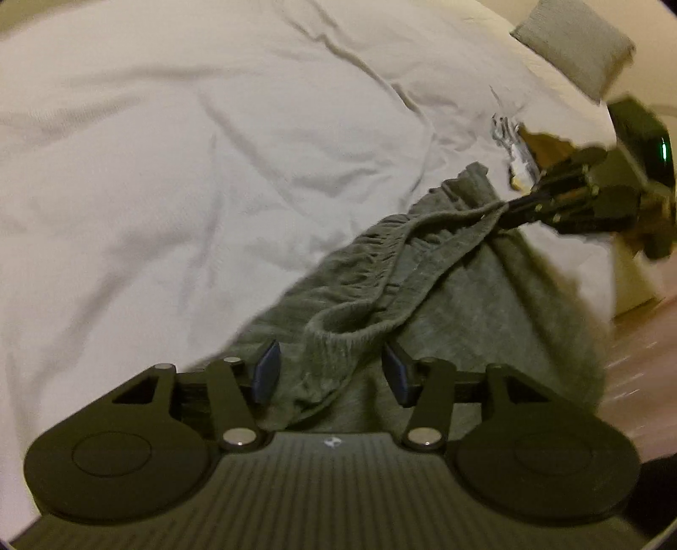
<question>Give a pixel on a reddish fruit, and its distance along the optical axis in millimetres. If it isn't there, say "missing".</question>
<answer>missing</answer>
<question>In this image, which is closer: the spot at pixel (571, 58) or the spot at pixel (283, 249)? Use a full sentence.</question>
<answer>Of the spot at pixel (571, 58) and the spot at pixel (283, 249), the lower depth value goes to the spot at pixel (283, 249).</answer>
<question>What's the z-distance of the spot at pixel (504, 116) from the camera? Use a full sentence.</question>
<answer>The camera sees the spot at pixel (504, 116) at a depth of 475 millimetres.</answer>
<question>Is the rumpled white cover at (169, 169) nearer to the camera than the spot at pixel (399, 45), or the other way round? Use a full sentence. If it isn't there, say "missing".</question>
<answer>Comparing how far the spot at pixel (399, 45) and the rumpled white cover at (169, 169) are from the camera, the nearer is the rumpled white cover at (169, 169).</answer>
